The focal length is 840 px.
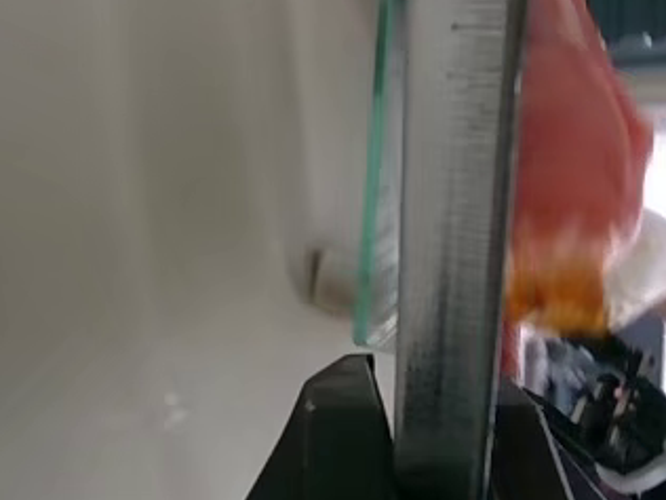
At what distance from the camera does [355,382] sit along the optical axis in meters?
0.082

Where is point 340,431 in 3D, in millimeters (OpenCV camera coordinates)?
(1, 16, 73)

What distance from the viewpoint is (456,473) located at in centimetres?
6.2

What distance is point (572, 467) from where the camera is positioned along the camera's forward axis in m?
0.070

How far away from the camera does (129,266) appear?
0.149 m

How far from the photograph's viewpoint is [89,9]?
0.451 ft

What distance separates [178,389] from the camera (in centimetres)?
16.3

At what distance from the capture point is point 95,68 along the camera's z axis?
0.459ft

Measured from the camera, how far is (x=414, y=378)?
0.061m

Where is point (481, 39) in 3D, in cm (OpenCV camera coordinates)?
(1.0, -1.4, 5.7)

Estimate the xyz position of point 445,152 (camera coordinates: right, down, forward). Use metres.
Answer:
(0.008, -0.007, 0.059)

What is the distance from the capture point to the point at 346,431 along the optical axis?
0.239 feet

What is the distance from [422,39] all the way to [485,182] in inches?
0.42
